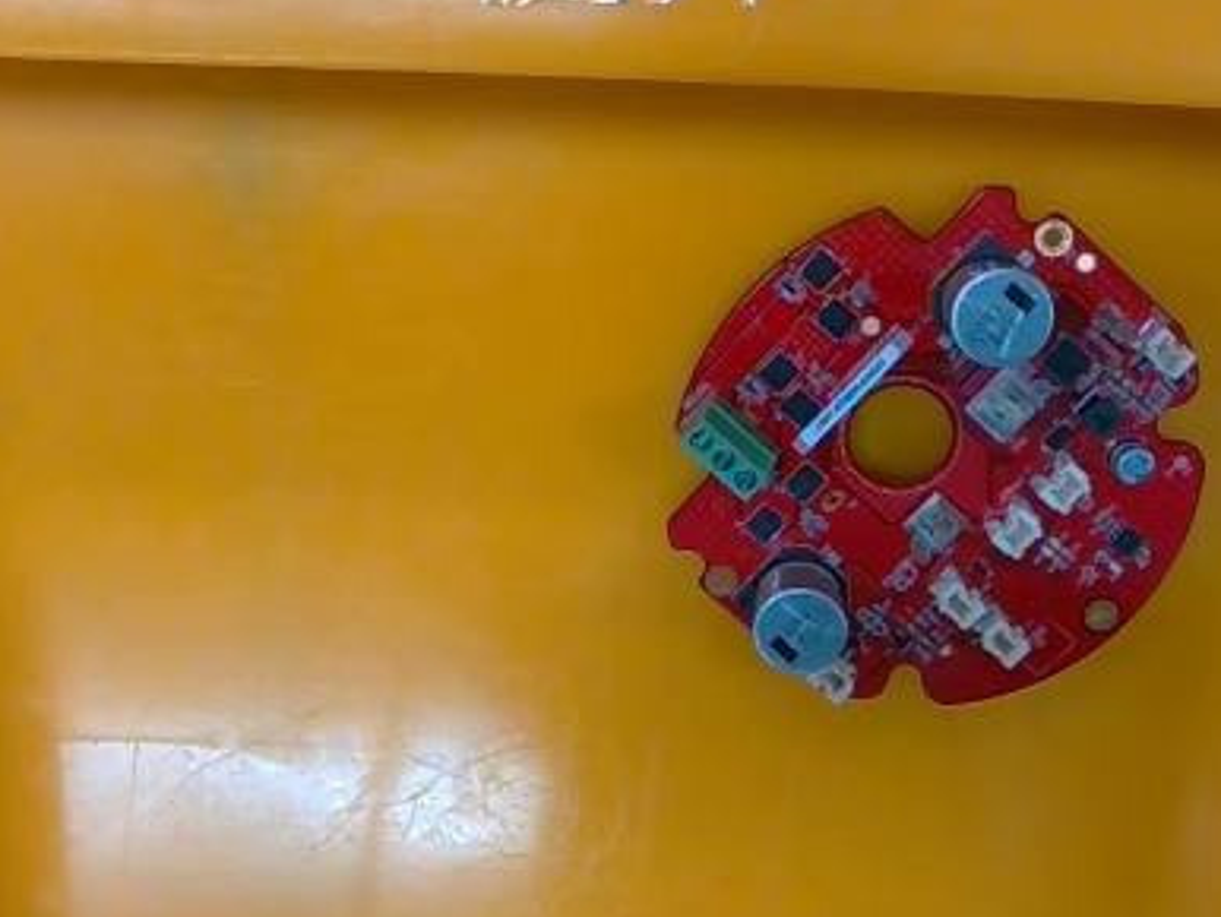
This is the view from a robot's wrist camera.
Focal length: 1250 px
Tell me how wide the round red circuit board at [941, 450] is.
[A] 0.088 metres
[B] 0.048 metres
A

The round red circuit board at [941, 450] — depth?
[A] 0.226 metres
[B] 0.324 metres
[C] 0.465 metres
A

